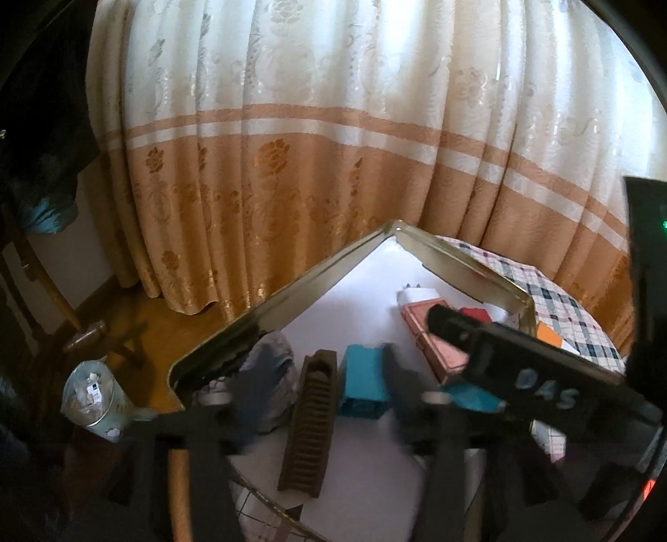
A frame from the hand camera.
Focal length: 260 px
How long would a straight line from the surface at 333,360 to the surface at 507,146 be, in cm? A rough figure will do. 44
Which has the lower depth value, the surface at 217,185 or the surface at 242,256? surface at 217,185
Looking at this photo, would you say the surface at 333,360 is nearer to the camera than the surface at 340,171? yes
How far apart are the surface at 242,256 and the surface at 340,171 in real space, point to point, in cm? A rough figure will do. 40
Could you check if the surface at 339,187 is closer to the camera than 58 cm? yes
